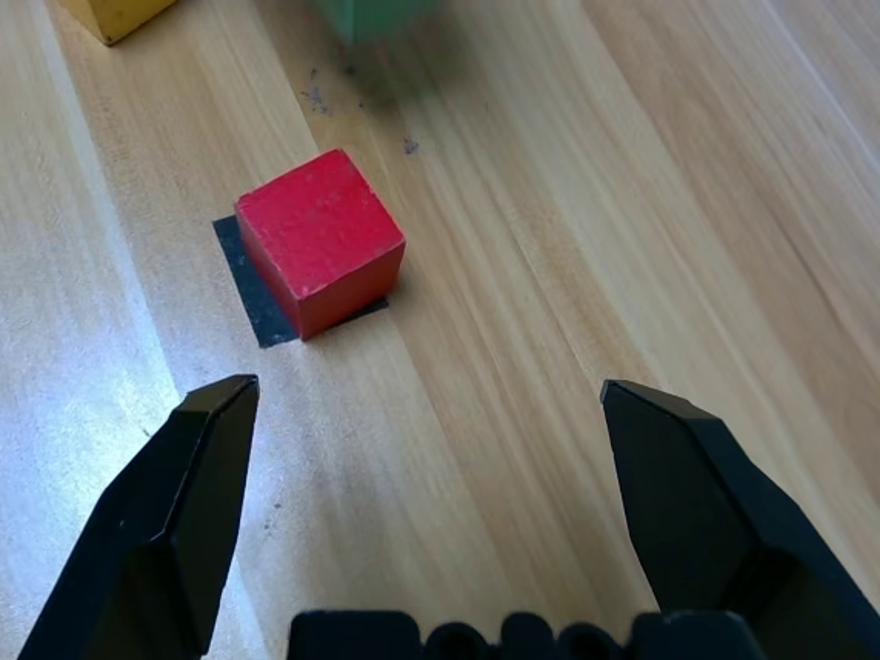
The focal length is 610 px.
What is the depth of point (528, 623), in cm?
6.0
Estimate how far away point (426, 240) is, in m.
0.236
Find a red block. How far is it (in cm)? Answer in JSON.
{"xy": [323, 242], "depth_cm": 18.9}
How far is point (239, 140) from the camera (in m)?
0.239
